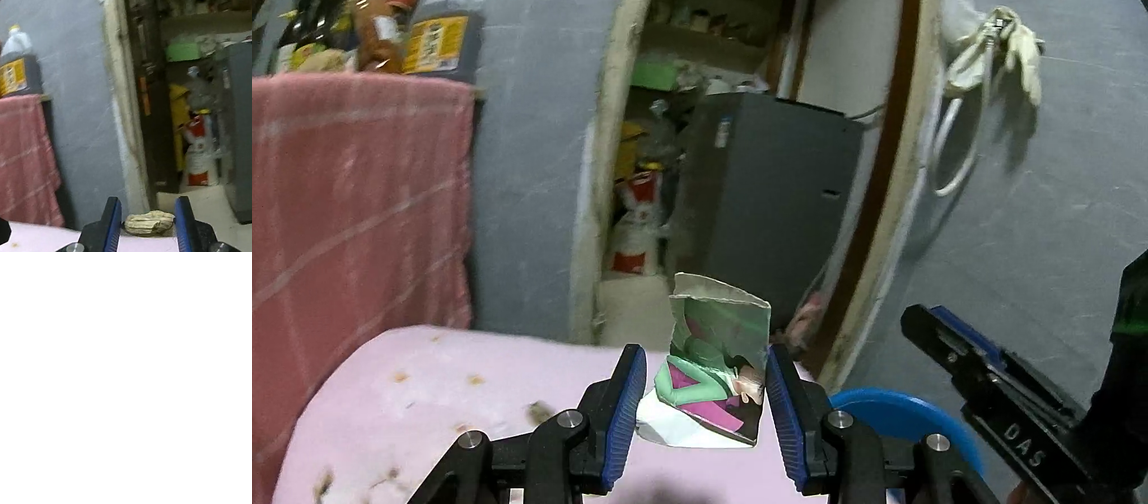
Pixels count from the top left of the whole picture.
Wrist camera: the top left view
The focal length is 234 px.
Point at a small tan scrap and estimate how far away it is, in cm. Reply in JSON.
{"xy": [150, 224], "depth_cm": 11.8}
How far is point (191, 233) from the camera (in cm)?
8.7
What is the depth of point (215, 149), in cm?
155.7
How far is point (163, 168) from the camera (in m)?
1.540
